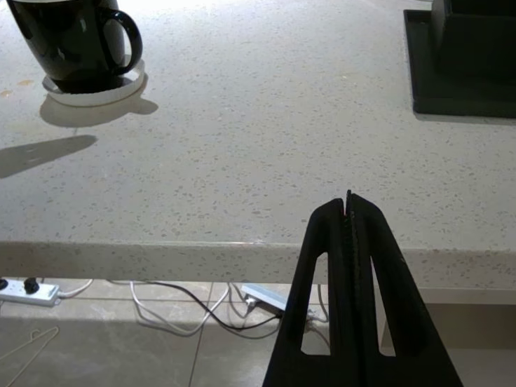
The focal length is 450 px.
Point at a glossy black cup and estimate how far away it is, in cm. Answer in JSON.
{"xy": [71, 19], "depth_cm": 37.8}
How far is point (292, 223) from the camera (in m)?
0.298
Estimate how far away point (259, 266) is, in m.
0.285
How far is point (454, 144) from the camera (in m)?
0.361
